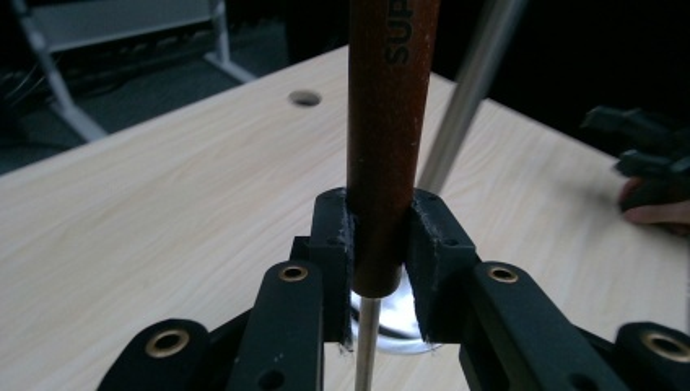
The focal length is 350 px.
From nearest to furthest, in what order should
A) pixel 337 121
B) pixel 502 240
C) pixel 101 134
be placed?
pixel 502 240 → pixel 337 121 → pixel 101 134

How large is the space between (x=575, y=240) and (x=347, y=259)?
0.422 metres

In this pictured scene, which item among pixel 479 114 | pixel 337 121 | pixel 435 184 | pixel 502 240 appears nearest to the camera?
pixel 435 184

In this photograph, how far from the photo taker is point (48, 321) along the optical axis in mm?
262

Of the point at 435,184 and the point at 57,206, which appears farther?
the point at 57,206

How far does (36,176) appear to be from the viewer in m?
0.359

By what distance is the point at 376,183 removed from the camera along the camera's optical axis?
0.086m

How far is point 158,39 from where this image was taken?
6.762 ft

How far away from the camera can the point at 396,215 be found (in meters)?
0.091

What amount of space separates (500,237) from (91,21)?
1761mm

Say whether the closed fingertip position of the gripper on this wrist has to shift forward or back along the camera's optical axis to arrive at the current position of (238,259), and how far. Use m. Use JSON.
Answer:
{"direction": "forward", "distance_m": 0.207}

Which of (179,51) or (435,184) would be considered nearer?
(435,184)

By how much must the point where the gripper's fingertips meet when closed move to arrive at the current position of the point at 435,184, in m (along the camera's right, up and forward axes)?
(0.053, 0.015, 0.131)

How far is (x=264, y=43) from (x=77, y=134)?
4.173 ft

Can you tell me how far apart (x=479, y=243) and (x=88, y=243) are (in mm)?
378

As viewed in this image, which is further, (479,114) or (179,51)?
(179,51)

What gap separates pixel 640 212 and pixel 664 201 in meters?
0.026

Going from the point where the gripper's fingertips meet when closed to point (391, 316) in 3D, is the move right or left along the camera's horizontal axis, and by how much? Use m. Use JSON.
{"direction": "right", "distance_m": 0.030}

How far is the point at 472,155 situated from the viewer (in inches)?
19.33

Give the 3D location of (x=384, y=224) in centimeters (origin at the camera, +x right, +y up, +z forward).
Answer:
(1.0, -0.7, 9.1)

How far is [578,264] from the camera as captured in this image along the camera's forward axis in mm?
377

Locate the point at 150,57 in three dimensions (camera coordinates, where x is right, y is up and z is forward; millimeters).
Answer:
(-1070, 758, 1928)

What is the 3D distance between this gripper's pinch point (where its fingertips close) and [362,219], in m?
0.023

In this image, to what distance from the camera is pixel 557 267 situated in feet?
1.213

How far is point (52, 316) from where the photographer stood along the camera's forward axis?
26.6 centimetres

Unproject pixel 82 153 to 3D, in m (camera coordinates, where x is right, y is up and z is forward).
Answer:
(-0.294, 0.047, 0.391)

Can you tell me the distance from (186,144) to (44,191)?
0.473 feet
